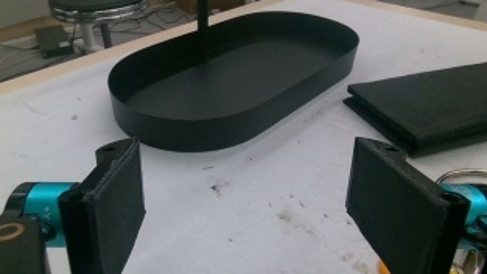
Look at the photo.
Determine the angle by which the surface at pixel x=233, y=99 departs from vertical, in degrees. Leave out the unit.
89
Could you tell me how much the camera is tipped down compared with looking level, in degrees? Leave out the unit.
35
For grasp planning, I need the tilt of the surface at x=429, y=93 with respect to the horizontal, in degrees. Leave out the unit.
2
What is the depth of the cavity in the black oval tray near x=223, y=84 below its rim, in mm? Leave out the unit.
29
